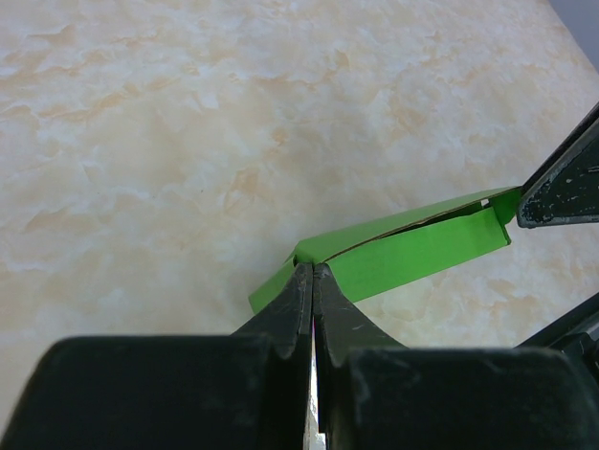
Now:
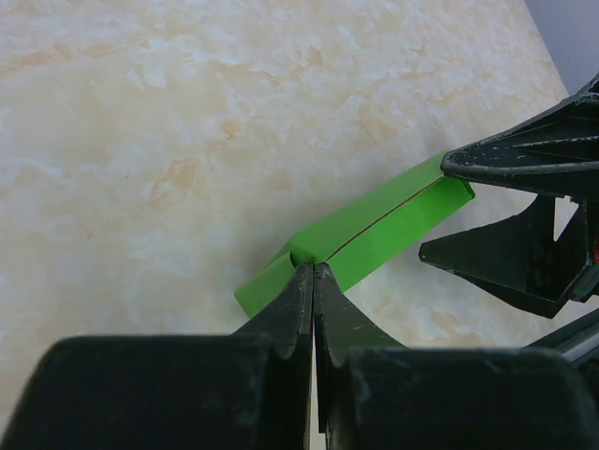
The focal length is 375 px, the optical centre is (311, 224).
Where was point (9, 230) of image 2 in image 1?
[117, 249]
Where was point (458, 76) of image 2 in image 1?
[475, 55]
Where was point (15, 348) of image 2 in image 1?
hidden
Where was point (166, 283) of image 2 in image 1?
[251, 280]
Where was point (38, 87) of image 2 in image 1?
[117, 124]
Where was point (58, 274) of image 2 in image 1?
[163, 282]
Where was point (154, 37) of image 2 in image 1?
[201, 65]
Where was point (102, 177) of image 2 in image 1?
[182, 194]
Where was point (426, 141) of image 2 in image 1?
[455, 121]
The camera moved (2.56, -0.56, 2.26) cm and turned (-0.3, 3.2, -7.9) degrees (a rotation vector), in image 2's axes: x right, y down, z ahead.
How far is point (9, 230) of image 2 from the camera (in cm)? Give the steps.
Same point in image 1: (117, 249)
Lens distortion: small
Corrected for the turn = (117, 249) rotated by (0.3, -3.2, 7.9) degrees = (88, 219)
Parallax in x = 88 - 9 = 79 px
Pixels from centre = 88 - 311 = -223 px
Depth = (focal length · move right - pixels from centre · move ahead) / parallax = (375 · 2.56 - (-223) · 2.26) / 79 = (960 - (-503.98)) / 79 = 1463.98 / 79 = 18.5 cm
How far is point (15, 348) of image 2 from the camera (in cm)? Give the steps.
Same point in image 1: hidden, so can't triangulate
Depth ≈ 16.5 cm
